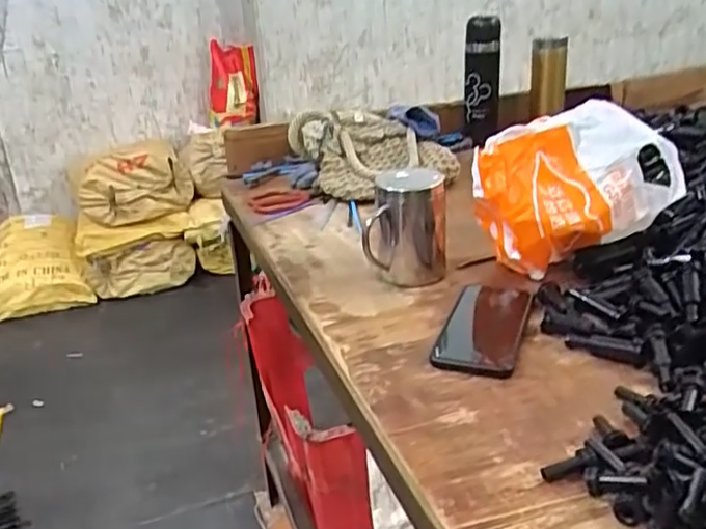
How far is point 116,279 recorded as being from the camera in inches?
89.45

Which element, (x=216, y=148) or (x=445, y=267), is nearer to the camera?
(x=445, y=267)

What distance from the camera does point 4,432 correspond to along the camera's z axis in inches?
65.47

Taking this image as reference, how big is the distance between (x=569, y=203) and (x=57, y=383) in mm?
1536

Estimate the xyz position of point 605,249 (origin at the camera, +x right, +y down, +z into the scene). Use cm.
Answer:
(27.4, -1.6, 74.7)

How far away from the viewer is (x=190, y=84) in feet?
8.666

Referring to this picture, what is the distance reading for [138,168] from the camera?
87.23 inches

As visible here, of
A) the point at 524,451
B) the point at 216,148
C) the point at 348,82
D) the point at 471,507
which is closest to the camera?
the point at 471,507

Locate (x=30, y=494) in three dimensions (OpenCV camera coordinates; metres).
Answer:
(-0.750, 0.536, 1.510)

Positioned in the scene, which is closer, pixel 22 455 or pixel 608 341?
pixel 608 341

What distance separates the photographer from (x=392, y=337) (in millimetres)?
668

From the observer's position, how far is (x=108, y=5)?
93.13 inches

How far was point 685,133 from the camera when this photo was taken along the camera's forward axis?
97.7cm

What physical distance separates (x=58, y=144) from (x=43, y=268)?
1.741 feet

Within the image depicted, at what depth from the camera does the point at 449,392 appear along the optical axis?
1.886ft

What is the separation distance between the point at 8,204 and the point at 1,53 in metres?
0.593

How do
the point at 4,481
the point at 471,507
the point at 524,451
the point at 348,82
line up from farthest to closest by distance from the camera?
the point at 348,82
the point at 4,481
the point at 524,451
the point at 471,507

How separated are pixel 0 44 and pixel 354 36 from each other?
130.8cm

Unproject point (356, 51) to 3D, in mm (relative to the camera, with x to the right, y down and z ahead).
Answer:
(13, -827, 2599)

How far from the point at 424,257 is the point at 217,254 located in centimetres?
168.2

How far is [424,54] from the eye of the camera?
2691 mm

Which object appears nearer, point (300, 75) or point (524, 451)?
point (524, 451)

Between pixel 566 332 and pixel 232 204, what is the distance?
0.607 meters
